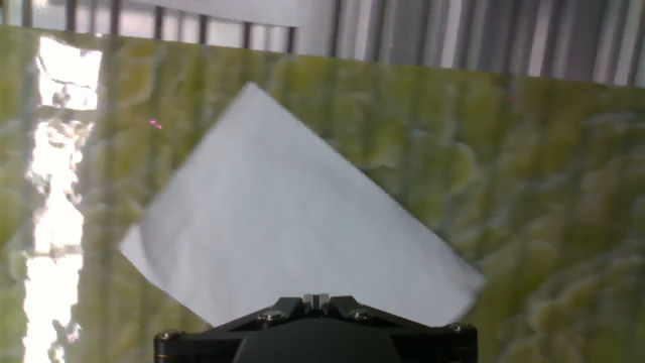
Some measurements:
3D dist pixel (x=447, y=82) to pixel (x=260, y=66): 0.167 meters.
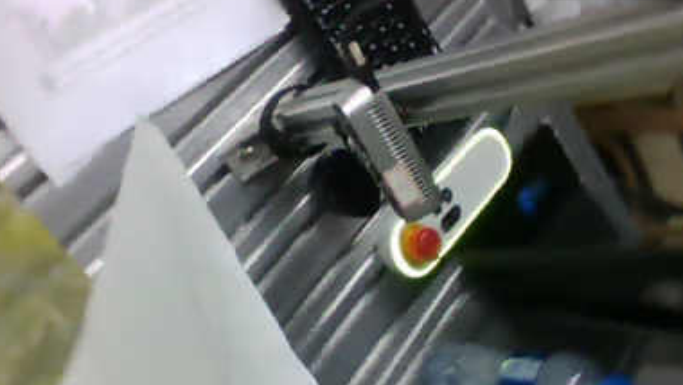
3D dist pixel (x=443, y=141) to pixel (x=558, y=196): 0.108 meters.
